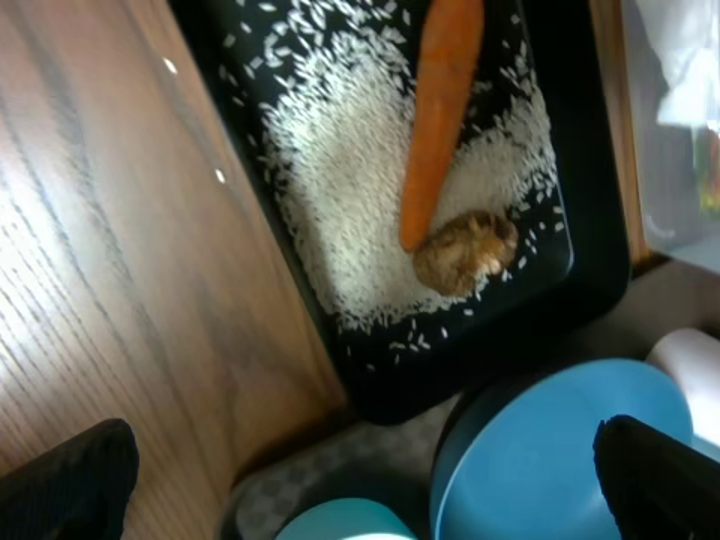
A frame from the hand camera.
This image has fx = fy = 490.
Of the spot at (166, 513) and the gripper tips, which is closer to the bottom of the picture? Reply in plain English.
The spot at (166, 513) is closer to the bottom edge than the gripper tips.
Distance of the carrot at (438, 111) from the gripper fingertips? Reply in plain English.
From the fingertips, the distance to the carrot at (438, 111) comes to 7.5 inches.
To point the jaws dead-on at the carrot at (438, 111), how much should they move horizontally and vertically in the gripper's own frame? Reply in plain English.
The in-plane displacement from the gripper axis to the carrot at (438, 111) amounts to 1.4 inches to the right and 1.5 inches up.
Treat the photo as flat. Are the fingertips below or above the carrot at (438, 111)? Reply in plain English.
In the photo, the fingertips are below the carrot at (438, 111).
